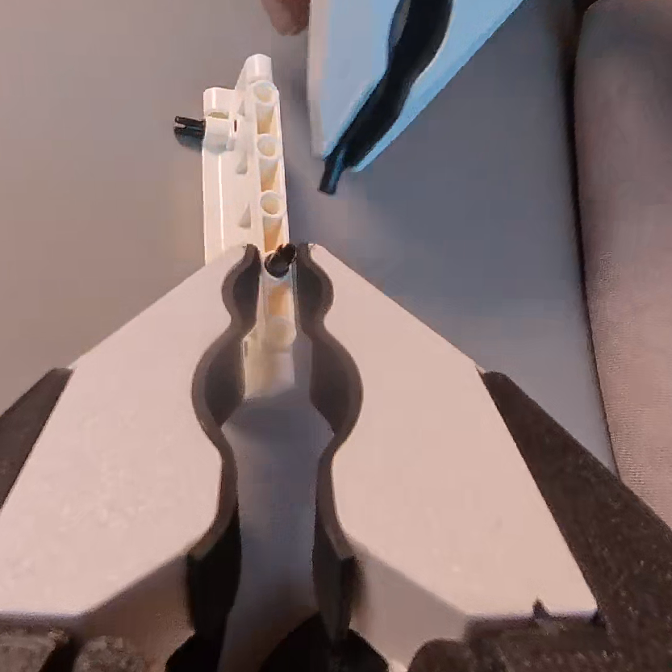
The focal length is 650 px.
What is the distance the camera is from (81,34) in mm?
167

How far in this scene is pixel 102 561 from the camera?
0.068m

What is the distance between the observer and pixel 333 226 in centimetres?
20.3

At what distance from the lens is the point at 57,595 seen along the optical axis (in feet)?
0.211

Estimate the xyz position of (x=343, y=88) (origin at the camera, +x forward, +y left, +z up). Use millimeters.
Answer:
(160, -1, 62)

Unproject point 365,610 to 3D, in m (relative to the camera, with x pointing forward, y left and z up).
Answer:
(0.074, -0.003, -0.030)

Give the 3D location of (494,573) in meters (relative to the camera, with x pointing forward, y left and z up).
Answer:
(0.071, -0.016, -0.025)

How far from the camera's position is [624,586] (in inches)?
2.79

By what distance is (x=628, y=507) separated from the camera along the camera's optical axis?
3.13 inches

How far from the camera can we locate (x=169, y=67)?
182 millimetres

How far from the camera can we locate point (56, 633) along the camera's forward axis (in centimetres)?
6.2

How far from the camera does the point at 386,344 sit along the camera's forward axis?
0.335 feet
